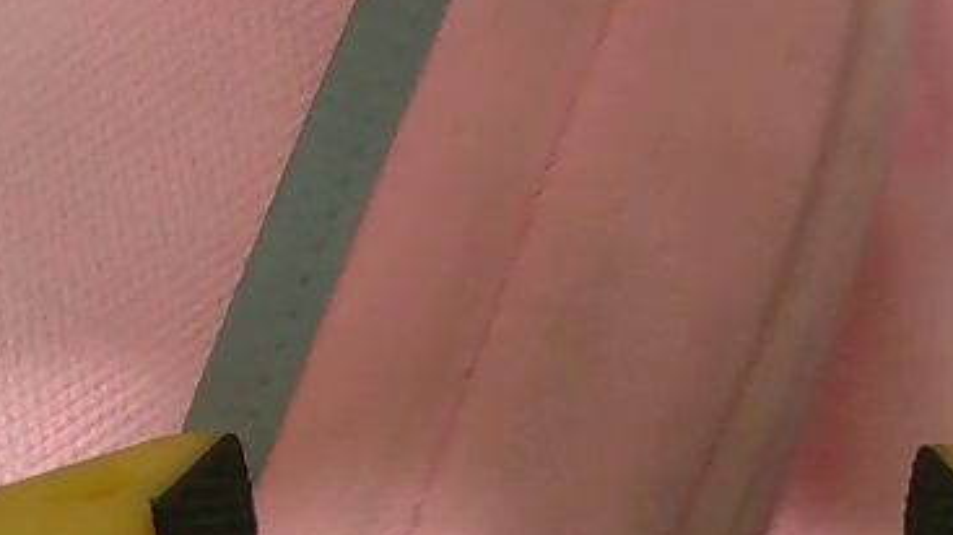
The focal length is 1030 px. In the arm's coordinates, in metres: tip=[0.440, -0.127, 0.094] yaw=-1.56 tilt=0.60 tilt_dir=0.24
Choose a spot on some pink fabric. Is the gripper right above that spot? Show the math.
Pink fabric: pixel (645, 87)
Going straight down, the gripper lands at: (602, 449)
Offset right in the image ≈ 0.005 m
Offset up in the image ≈ 0.041 m
Image right, in the arm's axes = (cos(yaw), sin(yaw)) = (cos(-1.56), sin(-1.56)) = (0.011, -1.000)
Image up, in the arm's axes = (-sin(yaw), cos(yaw)) = (1.000, 0.011)
Move = offset right × image right + offset up × image up = 0.005 × (0.011, -1.000) + 0.041 × (1.000, 0.011) = (0.041, -0.005) m
Target = tip + move = (0.440, -0.127) + (0.041, -0.005) = (0.481, -0.132) m
Distance to move = √(0.041² + (-0.005)²) = 0.041 m
Lined up (within 0.02 m)? 0.041 ≥ 0.02, so no
